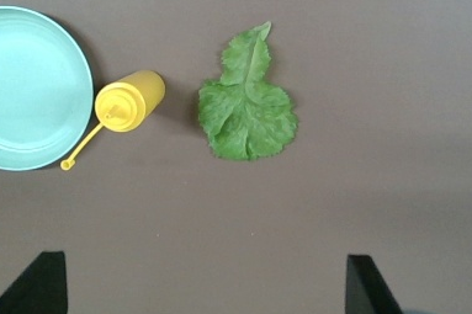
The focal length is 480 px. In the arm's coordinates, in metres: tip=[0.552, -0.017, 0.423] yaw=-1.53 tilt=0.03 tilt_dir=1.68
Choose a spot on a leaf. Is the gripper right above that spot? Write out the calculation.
Leaf: at (248, 120)
Spot straight below the gripper: (239, 101)
Offset right in the picture ~ 0.011 m
Offset up in the picture ~ -0.022 m
Picture right, in the arm's axes = (cos(yaw), sin(yaw)) = (cos(-1.53), sin(-1.53)) = (0.041, -0.999)
Picture up, in the arm's axes = (-sin(yaw), cos(yaw)) = (0.999, 0.041)
Move = offset right * picture right + offset up * picture up = 0.011 * (0.041, -0.999) + (-0.022) * (0.999, 0.041) = (-0.022, -0.012) m
Goal = tip + move = (0.552, -0.017) + (-0.022, -0.012) = (0.530, -0.029) m
Length of the move = sqrt((-0.022)**2 + (-0.012)**2) = 0.025 m
Lined up (within 0.02 m)? 0.025 >= 0.02, so no
